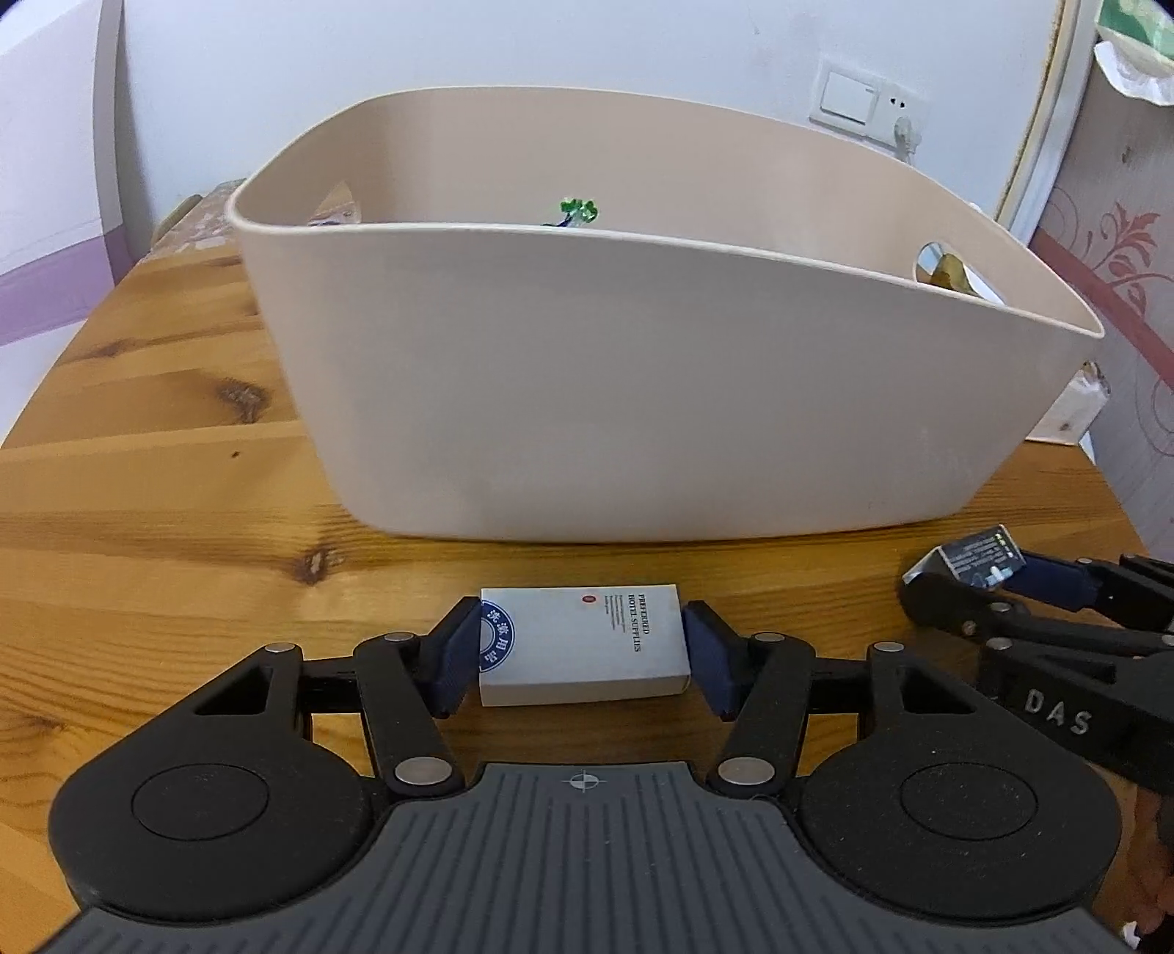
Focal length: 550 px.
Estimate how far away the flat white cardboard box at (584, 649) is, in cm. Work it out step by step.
Physical size ≈ 3.2 cm
Opposite edges: (583, 587), (585, 702)
Size in pixels = √((585 - 583)² + (702 - 587)²) = 115 px
Distance = focal length · physical size / size in pixels = 550 · 3.2 / 115 = 15.3 cm
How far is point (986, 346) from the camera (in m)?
0.116
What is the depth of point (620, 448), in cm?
14.0
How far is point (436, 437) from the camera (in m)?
0.134
